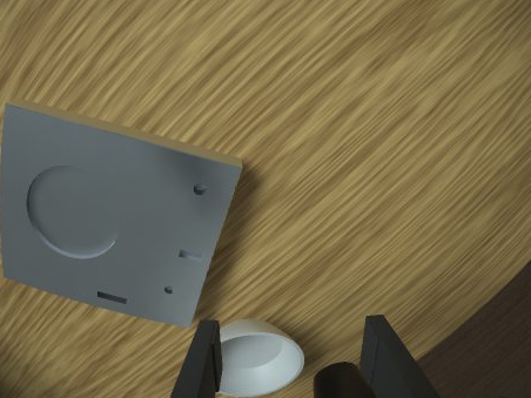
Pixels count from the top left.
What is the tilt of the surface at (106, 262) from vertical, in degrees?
90°.
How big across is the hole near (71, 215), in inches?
2.0 in.
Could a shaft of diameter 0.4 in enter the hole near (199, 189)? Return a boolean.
False
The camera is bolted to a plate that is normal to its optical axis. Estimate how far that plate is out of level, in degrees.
26°.
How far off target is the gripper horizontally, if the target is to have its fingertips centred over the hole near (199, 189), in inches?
1.8 in.
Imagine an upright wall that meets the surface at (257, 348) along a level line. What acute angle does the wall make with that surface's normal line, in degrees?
0°.
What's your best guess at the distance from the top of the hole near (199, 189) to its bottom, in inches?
0.2 in.
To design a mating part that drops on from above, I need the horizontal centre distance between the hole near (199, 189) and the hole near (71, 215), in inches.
2.6 in.
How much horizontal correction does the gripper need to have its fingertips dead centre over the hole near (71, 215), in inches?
3.9 in.
